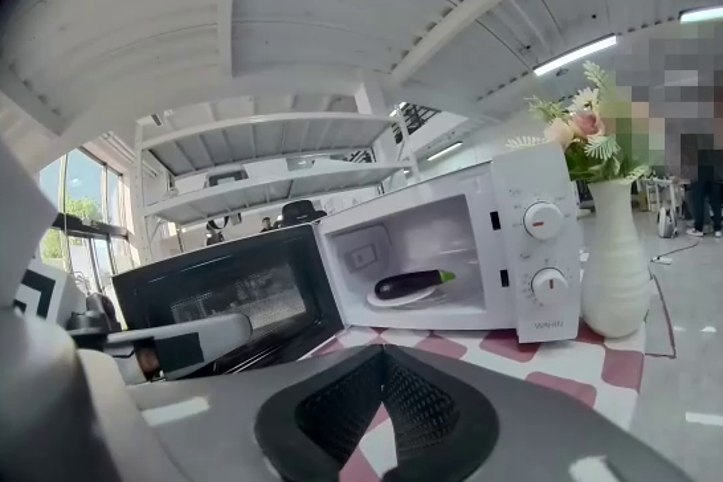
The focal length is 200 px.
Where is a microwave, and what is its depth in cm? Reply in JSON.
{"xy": [532, 250], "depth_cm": 19.7}
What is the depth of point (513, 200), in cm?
19.7
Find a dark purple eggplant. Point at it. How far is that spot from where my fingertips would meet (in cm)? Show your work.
Where the fingertips would meet: pixel (373, 344), depth ≈ 10.7 cm
Dark purple eggplant: pixel (412, 282), depth ≈ 37.7 cm
Ahead = object depth - fingertip depth = 37.7 - 10.7 = 27.0 cm
Right of the fingertips ≈ 5.8 cm
Down from the fingertips ≈ 1.0 cm
Straight-line distance = √(ahead² + right² + down²) = √(27.0² + 5.8² + 1.0²) = 27.6 cm
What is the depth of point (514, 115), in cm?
338.3
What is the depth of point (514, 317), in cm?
24.8
